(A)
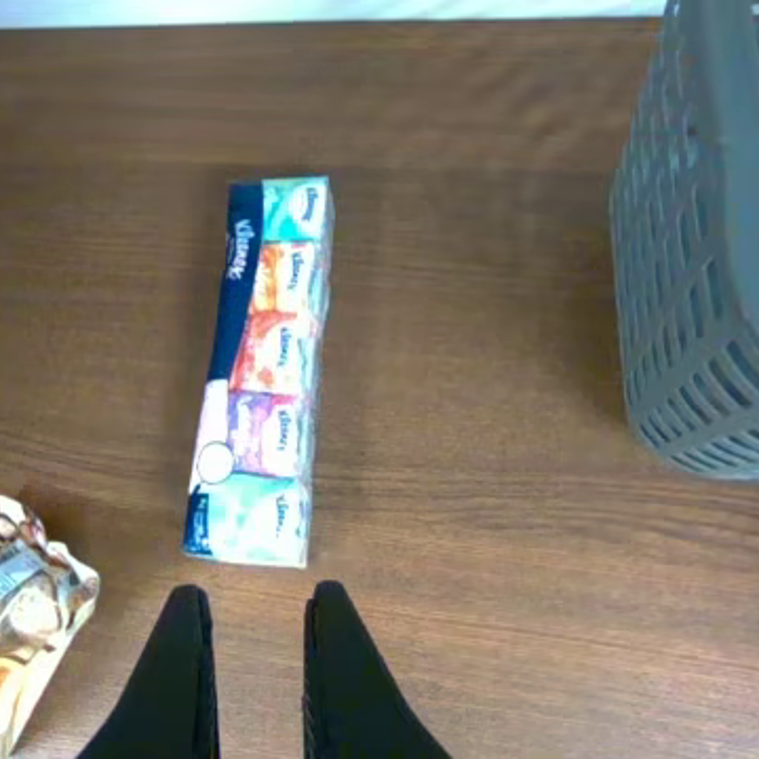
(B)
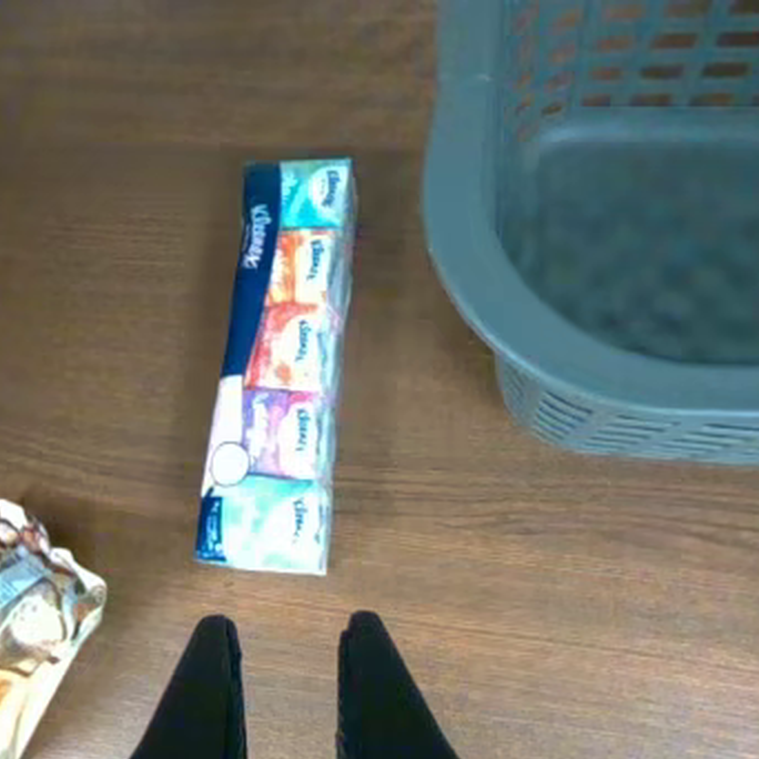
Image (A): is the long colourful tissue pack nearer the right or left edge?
left

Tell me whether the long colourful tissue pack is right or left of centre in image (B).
left

